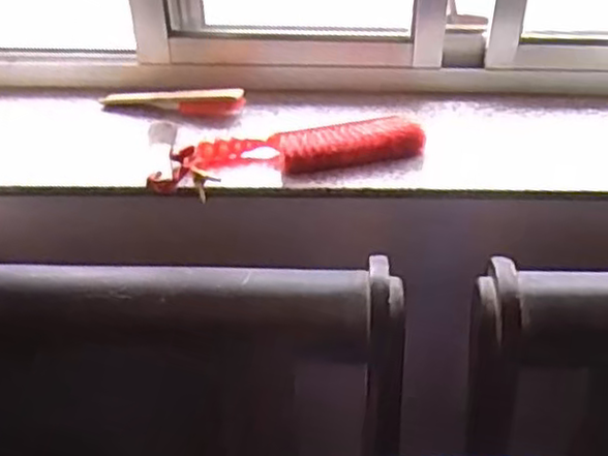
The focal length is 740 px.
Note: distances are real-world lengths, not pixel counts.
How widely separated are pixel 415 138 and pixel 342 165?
0.100 m

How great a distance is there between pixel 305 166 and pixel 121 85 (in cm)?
35.4

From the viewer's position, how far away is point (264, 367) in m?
0.857

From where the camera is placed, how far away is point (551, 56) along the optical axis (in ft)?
3.514

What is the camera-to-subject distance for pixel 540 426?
0.835 m

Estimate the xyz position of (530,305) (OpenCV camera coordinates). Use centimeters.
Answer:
(24.6, 8.4, 79.0)

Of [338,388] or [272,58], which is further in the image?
[272,58]

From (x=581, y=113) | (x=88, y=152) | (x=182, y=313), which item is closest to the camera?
(x=182, y=313)

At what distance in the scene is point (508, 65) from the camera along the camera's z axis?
107.2 centimetres

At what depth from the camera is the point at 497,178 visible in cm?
94.4

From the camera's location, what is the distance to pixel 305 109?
1.071 meters

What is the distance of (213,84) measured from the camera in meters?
1.110

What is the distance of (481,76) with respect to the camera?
1077 millimetres

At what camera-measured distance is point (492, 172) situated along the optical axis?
95.6 centimetres

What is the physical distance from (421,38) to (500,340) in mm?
477

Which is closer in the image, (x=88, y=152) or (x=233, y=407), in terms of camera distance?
(x=233, y=407)

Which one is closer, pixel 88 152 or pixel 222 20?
pixel 88 152

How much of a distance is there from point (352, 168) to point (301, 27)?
26.7 centimetres

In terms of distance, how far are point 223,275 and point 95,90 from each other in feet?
1.425

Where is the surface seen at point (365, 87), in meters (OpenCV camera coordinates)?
(0.093, -0.211, 1.112)

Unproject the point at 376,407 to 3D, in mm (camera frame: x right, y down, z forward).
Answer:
(82, 201, 824)

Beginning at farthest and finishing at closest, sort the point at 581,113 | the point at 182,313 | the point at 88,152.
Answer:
the point at 581,113 > the point at 88,152 > the point at 182,313

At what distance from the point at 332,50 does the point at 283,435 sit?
560mm
